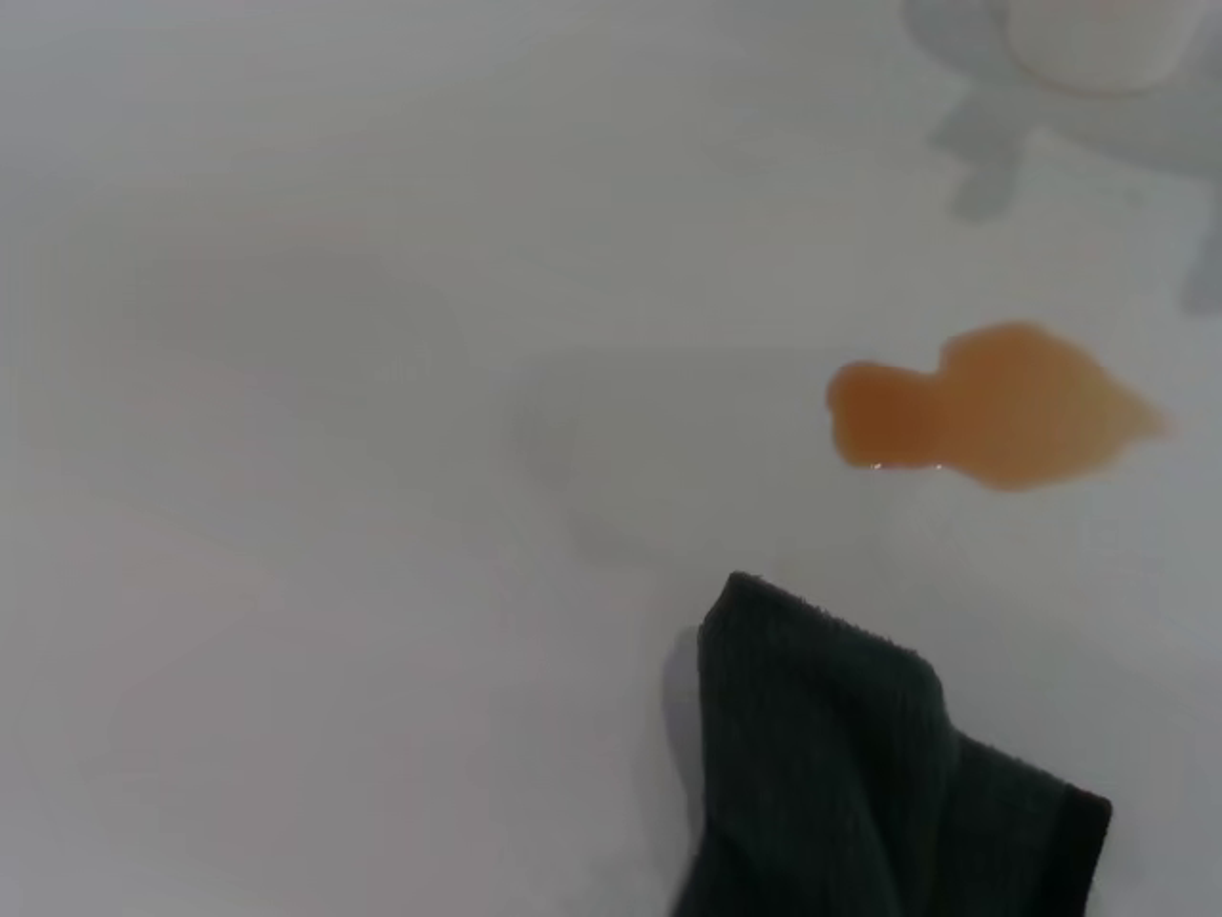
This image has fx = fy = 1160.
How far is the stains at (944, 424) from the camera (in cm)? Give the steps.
True size ≈ 7.6 cm
Endpoints: (838, 451), (1118, 381)
Apparent size = √((1118 − 838)² + (451 − 381)²) = 289 px
Depth = focal length × true size ÷ apparent size = 1160 × 7.6 ÷ 289 = 30.5 cm
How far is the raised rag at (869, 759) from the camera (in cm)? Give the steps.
True size ≈ 6.9 cm
Endpoints: (703, 744), (1055, 776)
Apparent size = √((1055 − 703)² + (776 − 744)²) = 353 px
Depth = focal length × true size ÷ apparent size = 1160 × 6.9 ÷ 353 = 22.7 cm
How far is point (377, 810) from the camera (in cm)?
23.4
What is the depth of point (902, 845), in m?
0.219
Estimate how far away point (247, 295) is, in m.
0.320
